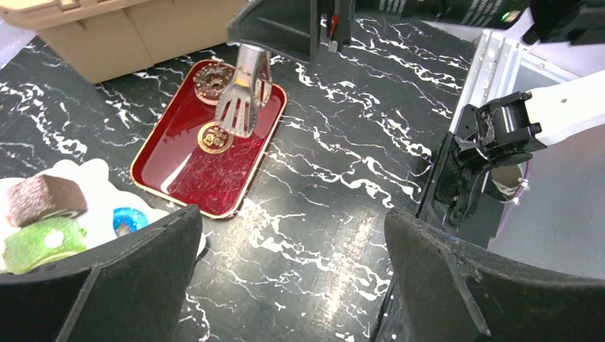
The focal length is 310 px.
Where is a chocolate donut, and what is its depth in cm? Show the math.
Position in the image: (212, 78)
Opposite edges: (199, 99), (220, 64)
Apparent size = √((220 - 199)² + (99 - 64)²) = 41 px
Actual size ≈ 6.7 cm
Depth = focal length · actual size / apparent size = 310 · 6.7 / 41 = 50.7 cm
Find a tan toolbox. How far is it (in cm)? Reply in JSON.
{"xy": [112, 37], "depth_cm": 42.3}
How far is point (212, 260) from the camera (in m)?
0.439
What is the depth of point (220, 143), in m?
0.490
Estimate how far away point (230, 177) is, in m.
0.475
